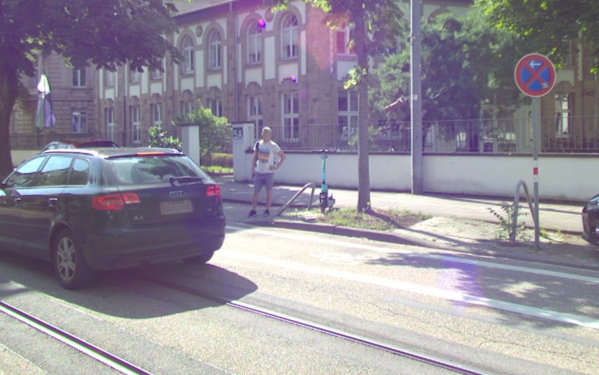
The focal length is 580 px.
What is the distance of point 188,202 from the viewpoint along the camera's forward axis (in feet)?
19.4

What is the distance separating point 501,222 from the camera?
9.70 meters

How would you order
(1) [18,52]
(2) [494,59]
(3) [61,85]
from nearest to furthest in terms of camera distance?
(2) [494,59] → (1) [18,52] → (3) [61,85]

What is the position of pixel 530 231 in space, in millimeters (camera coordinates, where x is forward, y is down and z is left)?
(8431, 621, -3374)

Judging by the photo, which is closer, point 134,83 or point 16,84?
point 16,84

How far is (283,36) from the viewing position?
26.4 meters

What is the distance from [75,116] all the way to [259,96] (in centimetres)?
2572

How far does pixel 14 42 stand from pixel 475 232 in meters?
21.9

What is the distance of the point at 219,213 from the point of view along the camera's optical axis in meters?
6.16

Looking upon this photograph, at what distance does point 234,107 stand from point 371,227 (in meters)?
19.9

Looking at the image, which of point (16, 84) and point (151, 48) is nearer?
point (151, 48)

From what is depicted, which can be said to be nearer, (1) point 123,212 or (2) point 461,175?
(1) point 123,212

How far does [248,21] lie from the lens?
27.7 meters

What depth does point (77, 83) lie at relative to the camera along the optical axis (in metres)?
53.4

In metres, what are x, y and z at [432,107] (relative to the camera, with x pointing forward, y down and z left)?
(17.71, -2.42, -4.13)

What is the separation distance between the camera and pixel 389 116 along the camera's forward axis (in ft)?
59.6

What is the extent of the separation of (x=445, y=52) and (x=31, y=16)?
14347 millimetres

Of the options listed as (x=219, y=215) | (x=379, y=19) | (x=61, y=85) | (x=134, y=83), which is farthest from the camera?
(x=61, y=85)

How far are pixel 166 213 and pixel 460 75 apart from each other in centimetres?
1526

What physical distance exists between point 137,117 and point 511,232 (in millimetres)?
30363

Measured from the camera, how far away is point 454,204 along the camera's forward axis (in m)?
12.6

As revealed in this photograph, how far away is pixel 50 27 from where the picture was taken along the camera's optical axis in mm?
20669

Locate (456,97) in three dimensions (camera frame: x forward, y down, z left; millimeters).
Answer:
(18739, -2855, -5155)
